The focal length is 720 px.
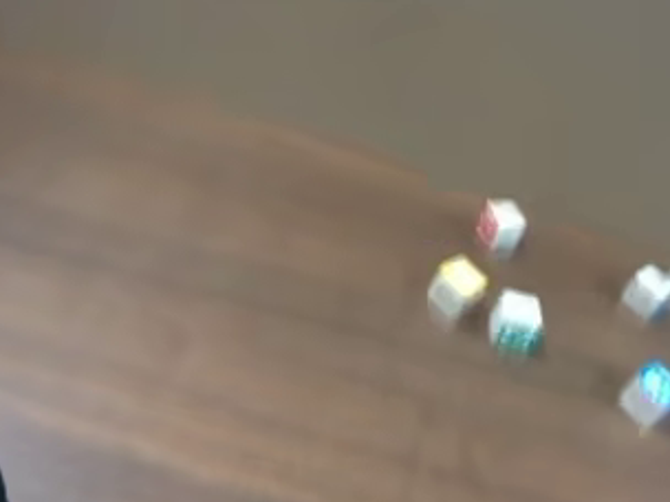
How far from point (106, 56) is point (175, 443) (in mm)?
421

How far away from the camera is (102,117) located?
64.0cm

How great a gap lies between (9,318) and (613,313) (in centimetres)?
47.5

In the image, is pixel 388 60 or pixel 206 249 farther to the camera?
pixel 388 60

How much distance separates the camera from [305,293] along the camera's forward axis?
21.22 inches

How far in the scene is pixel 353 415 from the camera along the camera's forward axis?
1.534 feet

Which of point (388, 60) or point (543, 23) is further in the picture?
point (388, 60)

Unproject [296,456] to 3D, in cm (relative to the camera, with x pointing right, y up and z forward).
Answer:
(-2.3, -12.4, 43.3)

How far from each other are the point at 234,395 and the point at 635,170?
434 mm

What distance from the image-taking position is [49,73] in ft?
2.206

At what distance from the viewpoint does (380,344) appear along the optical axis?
51.9 centimetres

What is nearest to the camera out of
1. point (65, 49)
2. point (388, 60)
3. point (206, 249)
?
point (206, 249)

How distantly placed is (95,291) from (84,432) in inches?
4.40

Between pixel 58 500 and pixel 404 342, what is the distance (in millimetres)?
254

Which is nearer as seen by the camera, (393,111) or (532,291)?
(532,291)

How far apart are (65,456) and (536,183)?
1.590 ft

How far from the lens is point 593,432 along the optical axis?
506 millimetres

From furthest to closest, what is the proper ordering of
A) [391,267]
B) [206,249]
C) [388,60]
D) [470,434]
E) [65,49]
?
[65,49], [388,60], [391,267], [206,249], [470,434]

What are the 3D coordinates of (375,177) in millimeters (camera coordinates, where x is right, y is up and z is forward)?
(39, 71, 681)

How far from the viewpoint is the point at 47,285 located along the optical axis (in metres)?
0.483

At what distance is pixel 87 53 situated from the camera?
0.690 m

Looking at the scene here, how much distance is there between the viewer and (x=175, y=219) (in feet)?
1.851

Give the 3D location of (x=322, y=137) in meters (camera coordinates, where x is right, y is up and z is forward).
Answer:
(-0.011, 0.111, 0.700)
